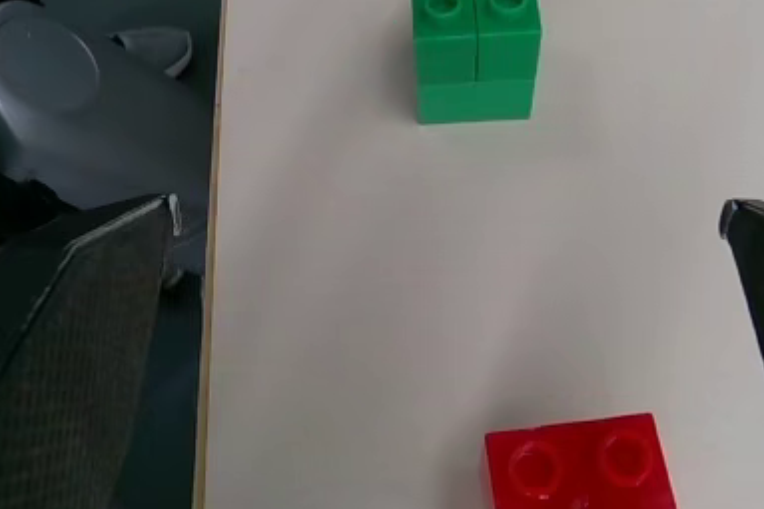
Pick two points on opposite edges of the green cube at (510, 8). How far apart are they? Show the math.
True size ≈ 1.4 cm
Opposite edges: (477, 10), (536, 7)
Size in pixels = √((536 - 477)² + (10 - 7)²) = 59 px
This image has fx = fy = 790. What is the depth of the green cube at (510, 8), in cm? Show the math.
Depth = focal length × true size / size in pixels = 790 × 1.4 / 59 = 18.7 cm
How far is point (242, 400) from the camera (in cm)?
18.3
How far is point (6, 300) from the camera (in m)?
0.067
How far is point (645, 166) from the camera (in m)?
0.207
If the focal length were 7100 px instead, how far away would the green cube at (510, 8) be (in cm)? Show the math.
Depth = focal length × true size / size in pixels = 7100 × 1.4 / 59 = 168.5 cm
